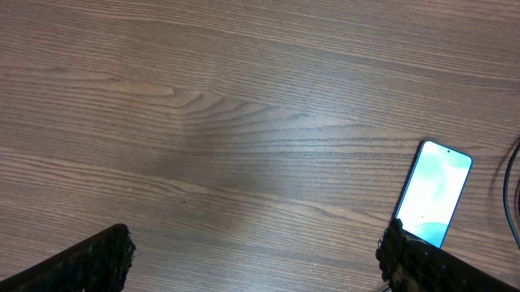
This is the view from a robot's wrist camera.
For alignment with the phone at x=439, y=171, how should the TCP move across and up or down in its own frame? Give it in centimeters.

24.8 cm right, 11.8 cm down

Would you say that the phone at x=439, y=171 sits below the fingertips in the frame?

no

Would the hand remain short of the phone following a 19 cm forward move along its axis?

yes

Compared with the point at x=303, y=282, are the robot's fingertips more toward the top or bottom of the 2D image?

top

